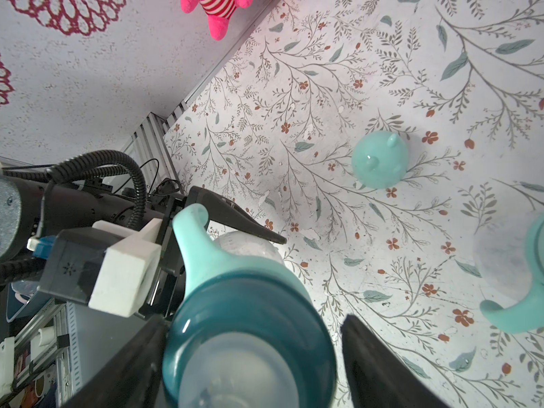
**Question:** From where this photo was taken, how far away is pixel (329, 201)?
**Answer:** 349 millimetres.

**Question:** Is pixel (244, 173) more than 540 millimetres from where the picture was taken? (Y/N)
**Answer:** N.

**Question:** I'd like to know how much farther pixel (62, 391) is than pixel (385, 376) from where the camera is.
**Answer:** 478 millimetres.

**Question:** Roughly how far is pixel (62, 391) from pixel (329, 201) in the actual scene?
**Answer:** 796 millimetres.

**Question:** Let me know the depth of pixel (333, 25).
**Answer:** 400 millimetres.

**Question:** What depth would a depth sensor at the camera report for pixel (459, 146)?
**Answer:** 295 millimetres.

**Question:** Between pixel (459, 129) and pixel (244, 173), how far is it?
**Answer:** 311 millimetres.

